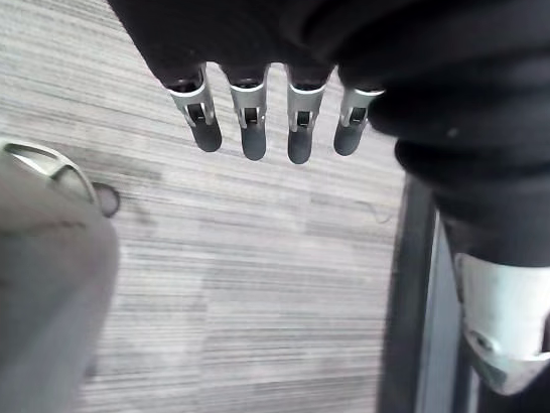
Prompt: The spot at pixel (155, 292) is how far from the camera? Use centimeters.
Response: It's roughly 54.1 centimeters from the lens.

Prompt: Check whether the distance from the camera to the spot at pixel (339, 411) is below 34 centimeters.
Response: No.

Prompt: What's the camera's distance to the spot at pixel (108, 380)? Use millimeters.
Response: 520 millimeters or so.

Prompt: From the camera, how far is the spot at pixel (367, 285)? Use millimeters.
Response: That's 688 millimeters.

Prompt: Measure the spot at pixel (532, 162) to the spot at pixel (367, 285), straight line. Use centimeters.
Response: 68.0 centimeters or so.

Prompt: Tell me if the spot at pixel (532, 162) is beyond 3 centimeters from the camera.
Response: Yes.

